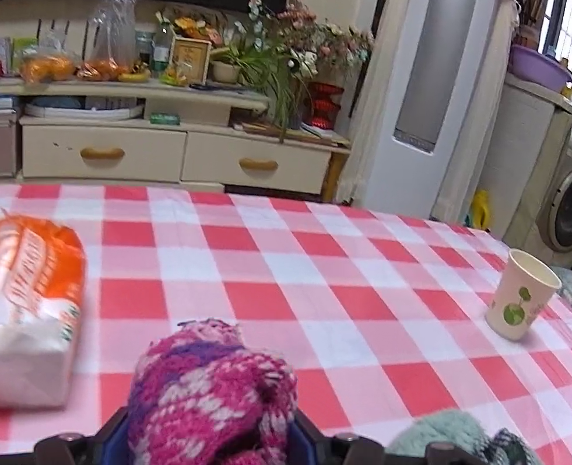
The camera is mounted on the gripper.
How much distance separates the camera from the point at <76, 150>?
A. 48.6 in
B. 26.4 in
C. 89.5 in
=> A
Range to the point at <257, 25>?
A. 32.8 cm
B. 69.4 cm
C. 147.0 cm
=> C
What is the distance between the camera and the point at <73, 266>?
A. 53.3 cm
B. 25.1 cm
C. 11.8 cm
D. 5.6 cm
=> B
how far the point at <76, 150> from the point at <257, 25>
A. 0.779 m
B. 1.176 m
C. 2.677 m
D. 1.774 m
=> A
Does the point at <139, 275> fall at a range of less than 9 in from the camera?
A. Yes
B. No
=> B
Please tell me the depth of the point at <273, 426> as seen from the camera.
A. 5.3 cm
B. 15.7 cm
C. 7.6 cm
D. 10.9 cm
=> D
